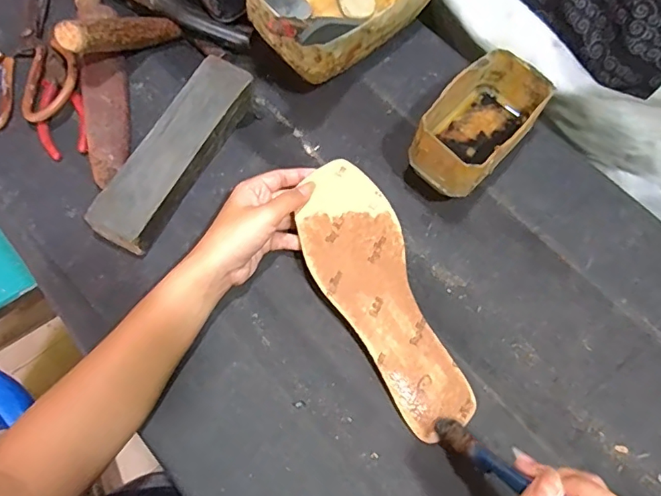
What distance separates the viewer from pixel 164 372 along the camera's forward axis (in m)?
0.376

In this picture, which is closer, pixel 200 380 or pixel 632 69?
pixel 200 380

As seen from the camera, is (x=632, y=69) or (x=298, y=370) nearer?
(x=298, y=370)

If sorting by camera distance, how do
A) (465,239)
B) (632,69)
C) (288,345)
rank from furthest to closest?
(632,69) → (465,239) → (288,345)

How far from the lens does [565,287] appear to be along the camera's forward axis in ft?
1.490

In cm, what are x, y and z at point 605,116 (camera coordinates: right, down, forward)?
(34.1, -16.3, 62.0)

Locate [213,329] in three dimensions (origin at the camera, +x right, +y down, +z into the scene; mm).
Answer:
(-98, 68, 417)

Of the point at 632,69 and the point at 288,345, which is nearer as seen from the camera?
the point at 288,345

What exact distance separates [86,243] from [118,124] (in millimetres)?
119

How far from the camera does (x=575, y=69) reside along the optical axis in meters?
0.615

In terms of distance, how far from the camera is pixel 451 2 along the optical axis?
0.665m

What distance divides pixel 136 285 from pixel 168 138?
0.133 metres

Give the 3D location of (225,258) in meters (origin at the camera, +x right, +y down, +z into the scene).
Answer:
(-0.080, 0.008, 0.384)

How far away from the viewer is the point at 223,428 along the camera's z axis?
38.9cm

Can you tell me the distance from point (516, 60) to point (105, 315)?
0.425 metres

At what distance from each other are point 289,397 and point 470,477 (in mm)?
154

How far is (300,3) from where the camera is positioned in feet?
1.716

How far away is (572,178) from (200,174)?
0.354 meters

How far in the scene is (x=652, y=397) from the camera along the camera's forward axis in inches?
16.90

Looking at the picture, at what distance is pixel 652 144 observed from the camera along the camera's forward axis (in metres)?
0.627

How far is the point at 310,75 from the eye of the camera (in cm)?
47.8

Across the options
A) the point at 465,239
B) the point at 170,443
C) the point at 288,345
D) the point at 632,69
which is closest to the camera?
the point at 170,443

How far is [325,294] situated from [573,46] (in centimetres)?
43.6
